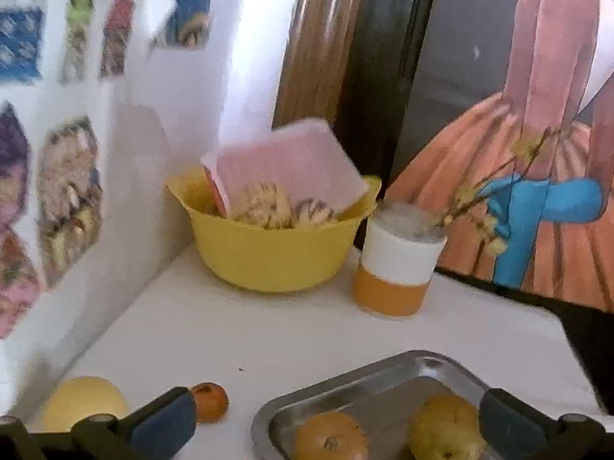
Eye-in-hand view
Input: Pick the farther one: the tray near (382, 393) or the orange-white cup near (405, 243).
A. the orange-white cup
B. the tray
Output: A. the orange-white cup
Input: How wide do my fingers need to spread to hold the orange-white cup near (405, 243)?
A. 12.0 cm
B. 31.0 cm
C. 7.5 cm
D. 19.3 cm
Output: C. 7.5 cm
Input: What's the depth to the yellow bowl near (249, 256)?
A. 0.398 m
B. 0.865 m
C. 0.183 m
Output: A. 0.398 m
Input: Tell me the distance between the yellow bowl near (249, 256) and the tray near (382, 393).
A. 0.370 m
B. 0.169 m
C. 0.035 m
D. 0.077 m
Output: B. 0.169 m
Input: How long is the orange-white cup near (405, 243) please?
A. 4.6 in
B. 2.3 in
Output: A. 4.6 in
